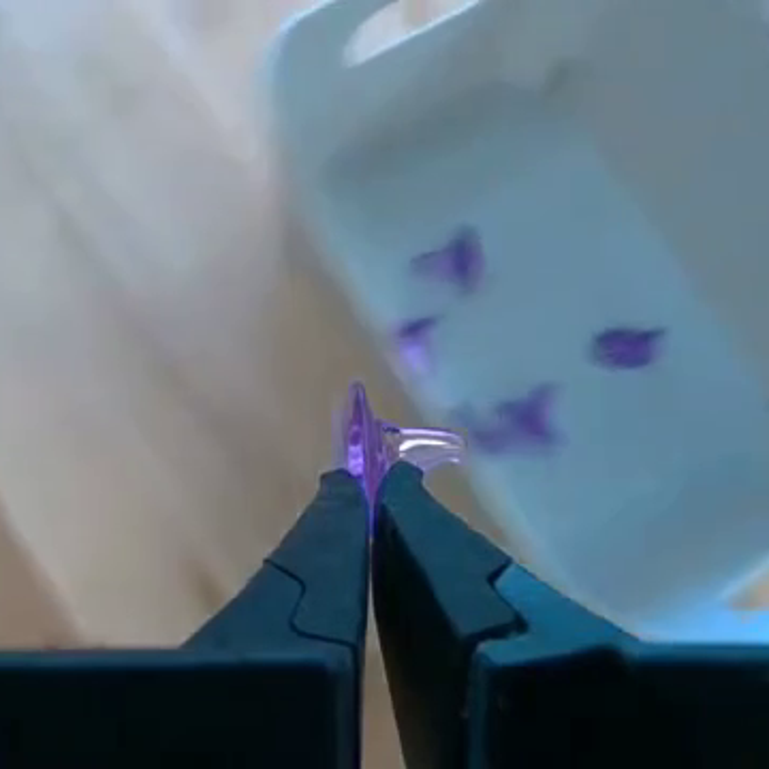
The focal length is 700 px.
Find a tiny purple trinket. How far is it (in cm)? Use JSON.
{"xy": [626, 349], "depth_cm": 25.5}
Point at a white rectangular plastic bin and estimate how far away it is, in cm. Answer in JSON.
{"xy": [611, 137], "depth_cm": 25.5}
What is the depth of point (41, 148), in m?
0.25
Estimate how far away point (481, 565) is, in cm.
7.4
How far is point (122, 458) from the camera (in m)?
0.23
